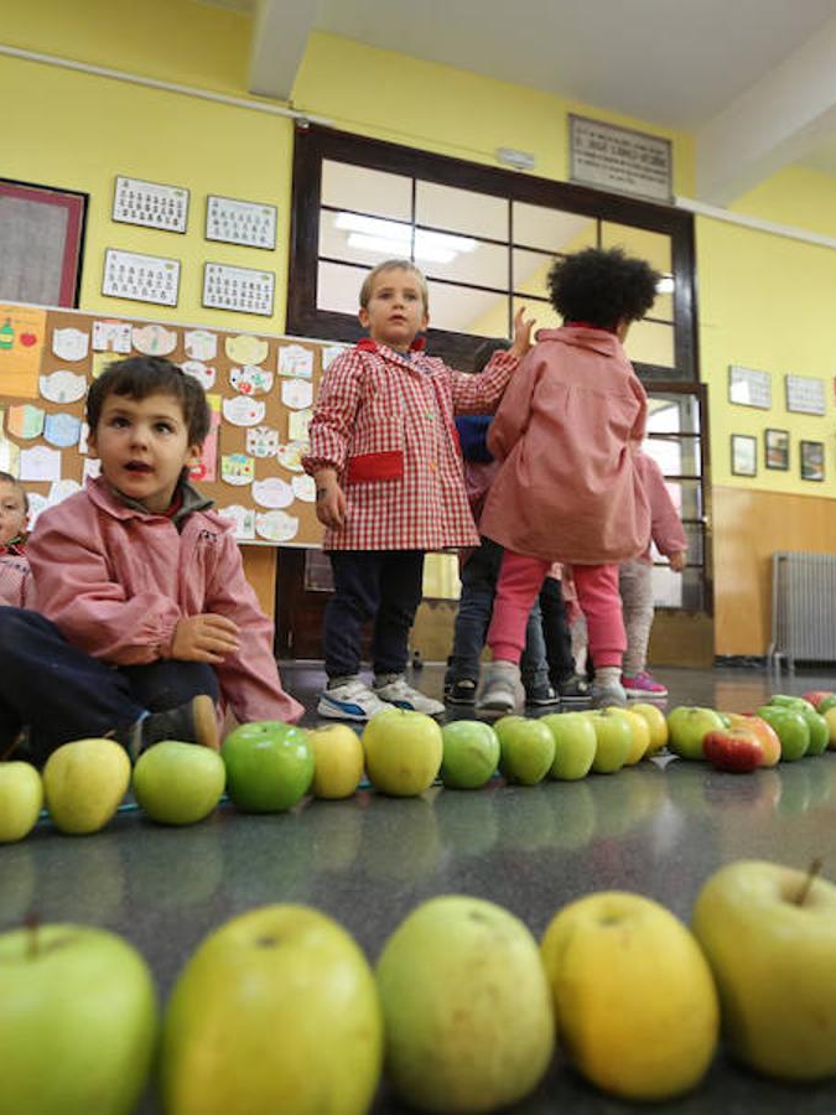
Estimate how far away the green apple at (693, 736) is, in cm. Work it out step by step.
Edge pixels: (667, 721), (726, 721)
Physical size ≈ 13.0 cm
Size in pixels = 726 - 667 = 59 px
Focal length ≈ 780 px
Distance from the camera = focal length * physical size / size in pixels = 780 * 13.0 / 59 = 171.9 cm
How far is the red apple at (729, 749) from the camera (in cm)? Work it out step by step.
Edge pixels: (702, 751), (763, 751)
Physical size ≈ 12.8 cm
Size in pixels = 763 - 702 = 61 px
Distance from the camera = focal length * physical size / size in pixels = 780 * 12.8 / 61 = 163.7 cm
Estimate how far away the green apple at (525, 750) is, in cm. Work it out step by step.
Edge pixels: (525, 717), (525, 785)
Physical size ≈ 12.5 cm
Size in pixels = 785 - 717 = 68 px
Distance from the camera = focal length * physical size / size in pixels = 780 * 12.5 / 68 = 143.4 cm
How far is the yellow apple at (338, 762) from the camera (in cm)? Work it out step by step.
Edge pixels: (335, 723), (335, 800)
Physical size ≈ 12.8 cm
Size in pixels = 800 - 723 = 77 px
Distance from the camera = focal length * physical size / size in pixels = 780 * 12.8 / 77 = 129.7 cm
